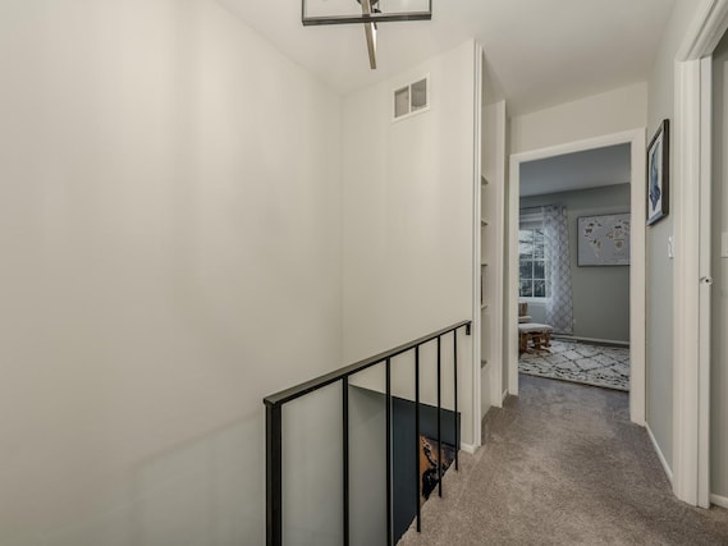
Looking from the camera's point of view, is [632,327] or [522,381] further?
[522,381]

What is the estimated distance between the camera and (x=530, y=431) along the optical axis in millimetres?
2084

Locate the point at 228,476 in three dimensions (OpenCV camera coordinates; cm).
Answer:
(-73, 111, 183)

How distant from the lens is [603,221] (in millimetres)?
4722

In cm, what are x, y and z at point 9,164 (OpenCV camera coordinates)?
(-122, -38, 119)

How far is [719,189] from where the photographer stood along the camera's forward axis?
1.36 metres

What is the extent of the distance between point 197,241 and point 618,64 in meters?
2.77

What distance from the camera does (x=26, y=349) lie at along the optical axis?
48.0 inches

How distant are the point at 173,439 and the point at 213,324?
56 centimetres

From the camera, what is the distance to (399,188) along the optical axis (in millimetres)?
2279

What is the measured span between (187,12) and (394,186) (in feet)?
4.73

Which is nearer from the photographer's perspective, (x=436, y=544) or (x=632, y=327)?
(x=436, y=544)

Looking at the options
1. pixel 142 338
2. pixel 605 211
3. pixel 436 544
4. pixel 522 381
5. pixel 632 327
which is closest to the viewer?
pixel 436 544

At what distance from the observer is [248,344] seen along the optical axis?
6.42ft

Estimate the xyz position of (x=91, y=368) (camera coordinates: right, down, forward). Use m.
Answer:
(-1.08, 0.38, 1.36)

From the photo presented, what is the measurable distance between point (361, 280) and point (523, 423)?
4.98ft

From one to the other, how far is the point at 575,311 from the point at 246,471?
5.01 m

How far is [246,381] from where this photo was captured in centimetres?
194

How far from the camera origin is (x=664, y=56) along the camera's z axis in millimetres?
1692

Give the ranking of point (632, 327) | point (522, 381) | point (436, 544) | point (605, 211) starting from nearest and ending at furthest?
point (436, 544), point (632, 327), point (522, 381), point (605, 211)

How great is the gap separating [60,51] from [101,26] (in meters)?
0.21

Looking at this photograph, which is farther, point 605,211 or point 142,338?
point 605,211

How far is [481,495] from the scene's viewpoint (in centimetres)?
152
